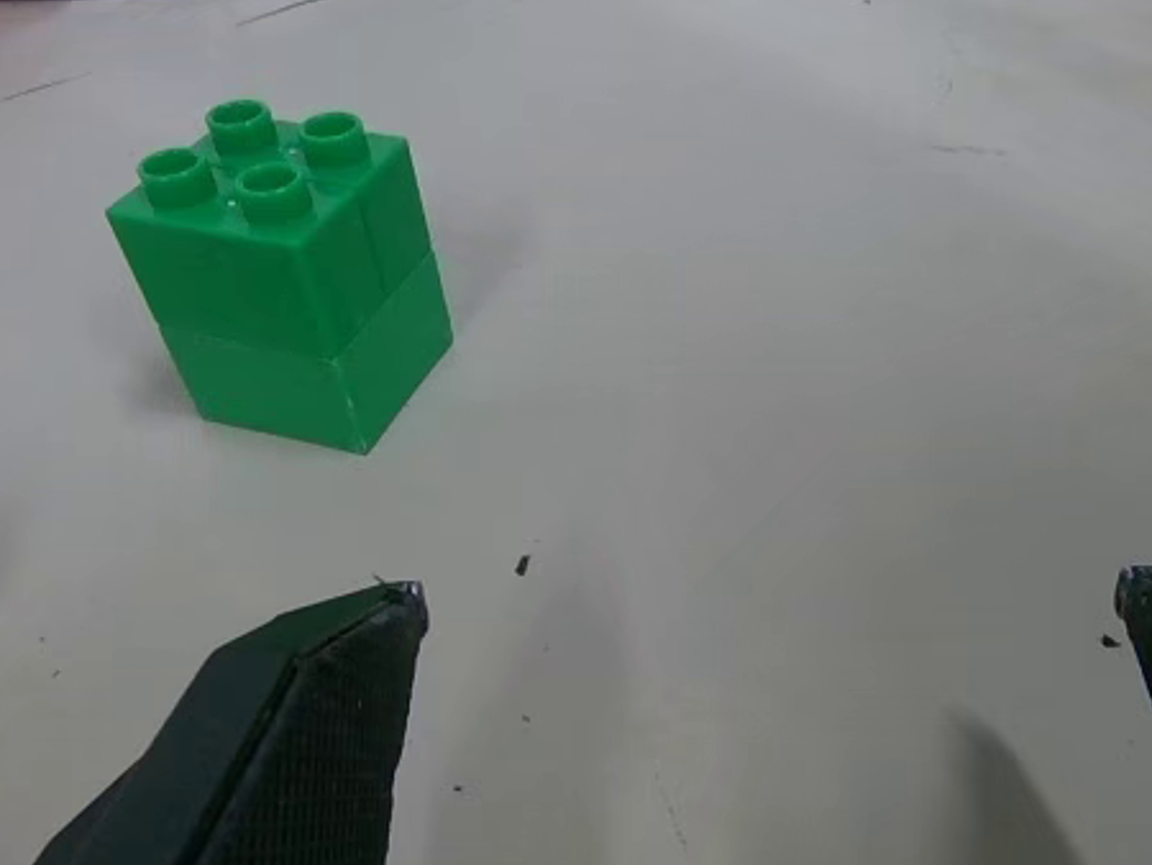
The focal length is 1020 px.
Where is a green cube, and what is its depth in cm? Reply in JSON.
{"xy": [272, 236], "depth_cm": 13.9}
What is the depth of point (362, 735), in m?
0.085
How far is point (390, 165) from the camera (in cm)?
15.2
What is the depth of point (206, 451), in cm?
16.6
